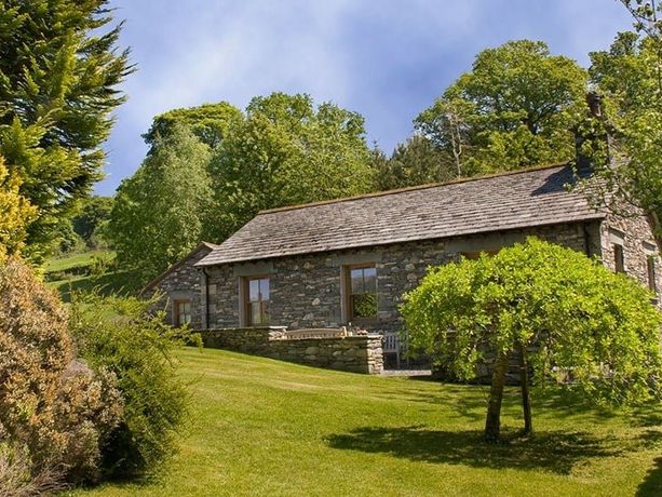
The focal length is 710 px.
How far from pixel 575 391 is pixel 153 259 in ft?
108

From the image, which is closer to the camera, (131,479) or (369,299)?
(131,479)

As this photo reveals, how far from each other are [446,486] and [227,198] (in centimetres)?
3329

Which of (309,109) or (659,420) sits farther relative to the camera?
(309,109)

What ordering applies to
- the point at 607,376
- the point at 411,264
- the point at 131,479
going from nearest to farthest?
1. the point at 131,479
2. the point at 607,376
3. the point at 411,264

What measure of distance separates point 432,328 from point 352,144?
43.8 meters

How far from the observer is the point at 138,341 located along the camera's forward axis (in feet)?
26.1

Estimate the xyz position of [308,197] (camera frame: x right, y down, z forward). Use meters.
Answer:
(-1.27, -2.89, 40.28)

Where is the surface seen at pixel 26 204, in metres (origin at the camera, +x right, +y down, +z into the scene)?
(-3.34, -0.48, 7.94)

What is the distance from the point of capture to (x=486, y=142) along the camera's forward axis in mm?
45572

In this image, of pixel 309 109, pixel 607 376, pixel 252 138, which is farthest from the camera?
pixel 309 109

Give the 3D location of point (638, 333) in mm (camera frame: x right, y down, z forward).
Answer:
(4210, 1159, 9625)

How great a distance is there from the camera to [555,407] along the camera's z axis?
43.2ft

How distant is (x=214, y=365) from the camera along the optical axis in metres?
16.2

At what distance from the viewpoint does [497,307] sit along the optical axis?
9.98 metres

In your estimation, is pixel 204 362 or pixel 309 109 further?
pixel 309 109

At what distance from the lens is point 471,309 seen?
9.86 meters

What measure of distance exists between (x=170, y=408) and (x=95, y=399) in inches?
34.1

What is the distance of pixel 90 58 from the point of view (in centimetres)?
1027

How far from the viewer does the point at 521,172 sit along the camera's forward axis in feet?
75.3

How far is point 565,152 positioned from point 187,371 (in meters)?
30.9

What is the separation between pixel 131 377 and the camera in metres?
7.60

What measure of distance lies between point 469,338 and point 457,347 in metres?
0.21
